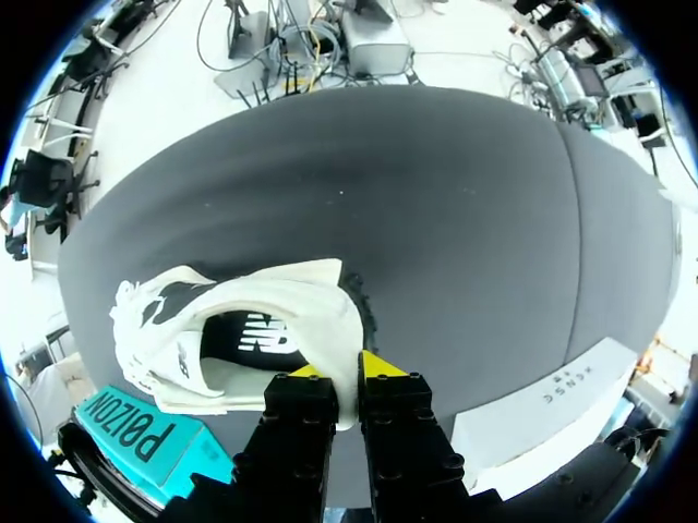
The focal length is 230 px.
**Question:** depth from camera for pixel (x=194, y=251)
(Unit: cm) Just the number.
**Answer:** 20.7

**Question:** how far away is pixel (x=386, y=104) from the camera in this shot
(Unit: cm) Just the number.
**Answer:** 18.0

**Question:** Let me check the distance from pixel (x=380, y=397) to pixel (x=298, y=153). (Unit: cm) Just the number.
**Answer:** 20.0

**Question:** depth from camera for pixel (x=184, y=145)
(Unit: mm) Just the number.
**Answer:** 188

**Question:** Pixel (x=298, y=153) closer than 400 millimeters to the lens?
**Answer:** yes

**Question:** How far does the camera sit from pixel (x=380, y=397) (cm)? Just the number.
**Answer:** 7.6

